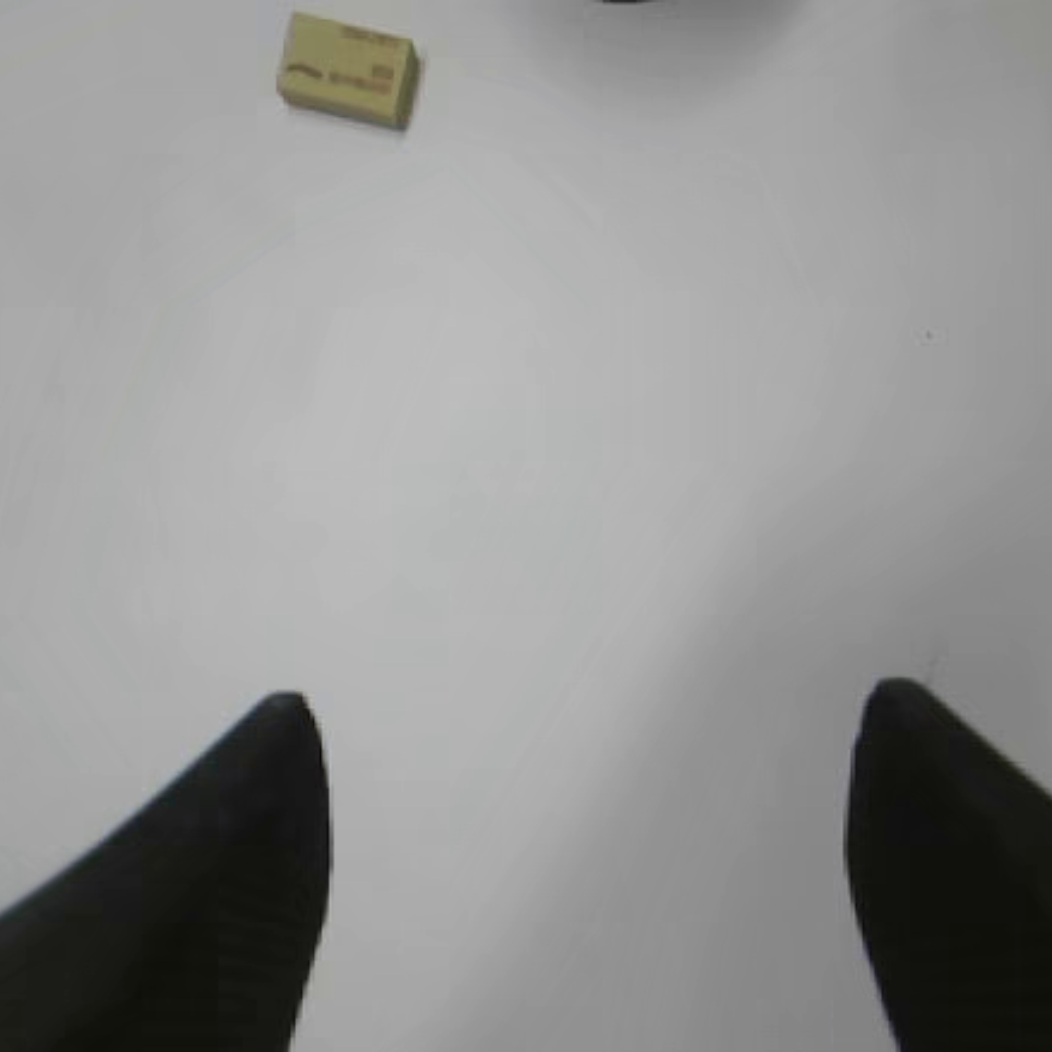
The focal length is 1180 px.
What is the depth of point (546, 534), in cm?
31.5
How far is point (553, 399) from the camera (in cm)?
31.4
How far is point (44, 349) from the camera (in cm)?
31.2
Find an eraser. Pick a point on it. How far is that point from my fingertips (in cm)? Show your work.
Where the fingertips would meet: pixel (596, 779), depth ≈ 12.1 cm
Eraser: pixel (344, 70), depth ≈ 30.3 cm
Forward = object depth - fingertip depth = 30.3 - 12.1 = 18.2 cm
Right of the fingertips ≈ -6.6 cm
Down from the fingertips ≈ -14.3 cm
Straight-line distance = √(forward² + right² + down²) = √(18.2² + (-6.6)² + (-14.3)²) = 24.1 cm
